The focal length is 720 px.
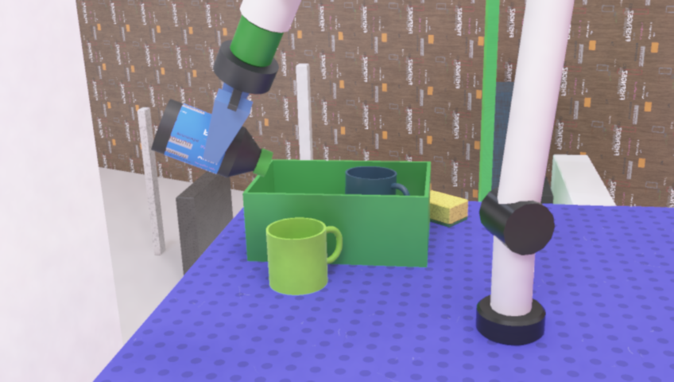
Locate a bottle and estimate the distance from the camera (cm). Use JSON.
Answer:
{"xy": [191, 141], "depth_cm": 76.6}

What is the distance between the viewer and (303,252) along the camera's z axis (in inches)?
41.73

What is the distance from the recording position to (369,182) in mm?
1196

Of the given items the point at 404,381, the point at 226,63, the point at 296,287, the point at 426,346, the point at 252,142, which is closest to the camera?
the point at 226,63

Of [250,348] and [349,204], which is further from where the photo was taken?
[349,204]

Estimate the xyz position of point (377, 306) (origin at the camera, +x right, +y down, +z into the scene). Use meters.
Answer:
(0.058, 0.168, 1.038)

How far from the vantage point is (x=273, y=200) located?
45.77 inches

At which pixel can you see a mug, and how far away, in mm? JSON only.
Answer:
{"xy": [300, 256], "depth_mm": 1061}

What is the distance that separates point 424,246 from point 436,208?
196mm

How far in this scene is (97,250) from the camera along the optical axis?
159.8cm

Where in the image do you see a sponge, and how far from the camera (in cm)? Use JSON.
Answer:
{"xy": [447, 209], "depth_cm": 131.4}

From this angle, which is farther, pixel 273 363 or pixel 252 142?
pixel 273 363

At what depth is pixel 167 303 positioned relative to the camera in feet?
3.495

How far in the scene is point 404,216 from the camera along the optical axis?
1139 mm

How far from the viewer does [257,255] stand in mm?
1198

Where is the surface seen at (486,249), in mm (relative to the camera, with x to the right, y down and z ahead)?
(256, 100, 1224)

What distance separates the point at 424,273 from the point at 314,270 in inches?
7.30

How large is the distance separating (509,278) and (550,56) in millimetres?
283

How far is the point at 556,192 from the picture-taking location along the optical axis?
2563 millimetres

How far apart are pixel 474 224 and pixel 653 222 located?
328 mm
